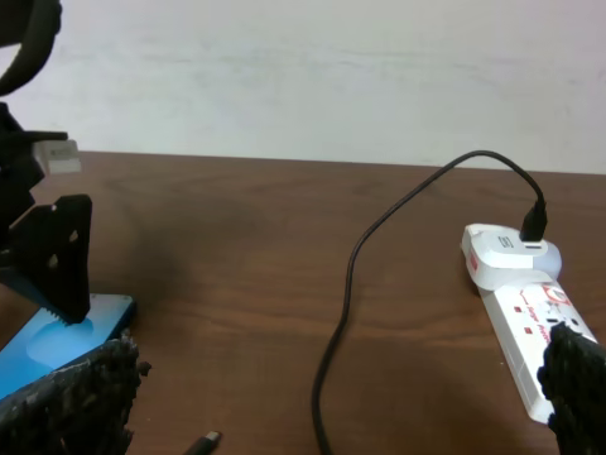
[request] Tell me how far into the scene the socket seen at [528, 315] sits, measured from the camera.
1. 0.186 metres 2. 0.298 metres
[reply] 2
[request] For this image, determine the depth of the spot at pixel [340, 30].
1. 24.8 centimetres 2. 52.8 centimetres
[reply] 2
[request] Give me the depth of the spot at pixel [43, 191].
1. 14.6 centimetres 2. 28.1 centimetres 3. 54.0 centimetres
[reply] 3
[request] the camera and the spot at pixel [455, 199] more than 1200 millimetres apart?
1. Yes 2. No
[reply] 2
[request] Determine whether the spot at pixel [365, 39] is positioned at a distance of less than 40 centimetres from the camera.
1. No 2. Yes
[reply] 1
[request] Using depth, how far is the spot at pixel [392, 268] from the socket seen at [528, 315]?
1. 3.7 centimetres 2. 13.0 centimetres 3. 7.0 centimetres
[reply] 2
